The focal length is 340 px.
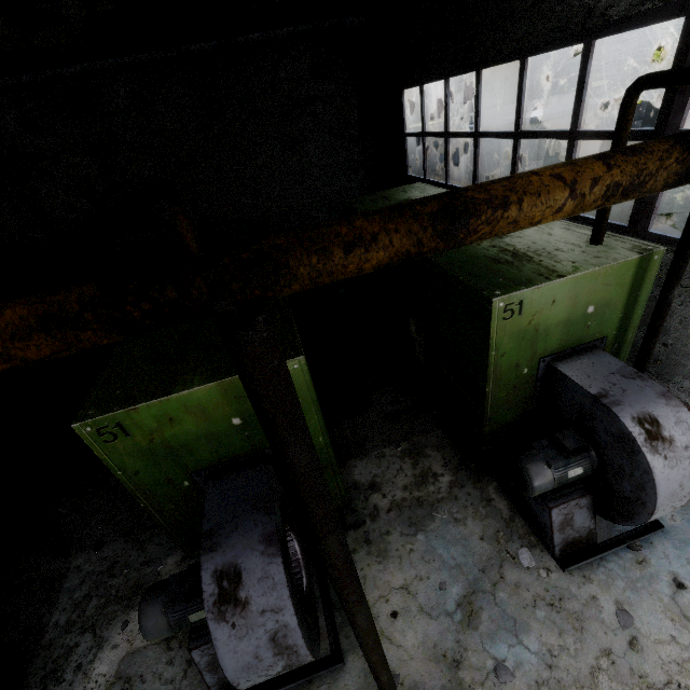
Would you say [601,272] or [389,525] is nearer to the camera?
[601,272]

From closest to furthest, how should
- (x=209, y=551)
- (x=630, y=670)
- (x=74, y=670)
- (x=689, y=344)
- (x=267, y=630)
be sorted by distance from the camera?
1. (x=267, y=630)
2. (x=209, y=551)
3. (x=630, y=670)
4. (x=74, y=670)
5. (x=689, y=344)

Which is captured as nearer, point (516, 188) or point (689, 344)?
point (516, 188)

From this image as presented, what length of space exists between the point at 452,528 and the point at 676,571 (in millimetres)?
2353

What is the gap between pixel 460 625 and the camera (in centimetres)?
373

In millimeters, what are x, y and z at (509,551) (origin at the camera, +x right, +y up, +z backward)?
(2016, -2532, -4230)

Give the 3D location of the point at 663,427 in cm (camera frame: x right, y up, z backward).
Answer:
(299, -77, -324)

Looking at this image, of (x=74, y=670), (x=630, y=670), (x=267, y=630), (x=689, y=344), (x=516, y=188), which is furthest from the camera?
(x=689, y=344)

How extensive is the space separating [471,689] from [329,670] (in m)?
1.41

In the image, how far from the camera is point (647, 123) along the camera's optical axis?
1575cm

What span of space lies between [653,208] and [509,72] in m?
17.9

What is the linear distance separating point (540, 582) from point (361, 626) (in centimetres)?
335

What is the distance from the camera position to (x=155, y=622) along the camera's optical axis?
3135 mm

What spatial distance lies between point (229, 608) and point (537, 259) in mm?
4505

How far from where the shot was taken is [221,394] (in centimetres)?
312

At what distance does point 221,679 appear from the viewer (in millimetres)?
3510

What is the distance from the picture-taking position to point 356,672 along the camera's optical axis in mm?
3568

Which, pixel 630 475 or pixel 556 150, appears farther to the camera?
pixel 556 150

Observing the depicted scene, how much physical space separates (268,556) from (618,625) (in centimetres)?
365

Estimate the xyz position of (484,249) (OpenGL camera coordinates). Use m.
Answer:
(1.79, 1.22, -4.41)

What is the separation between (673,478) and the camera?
3.17 meters

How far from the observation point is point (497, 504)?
15.5 feet

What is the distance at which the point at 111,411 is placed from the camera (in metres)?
2.96
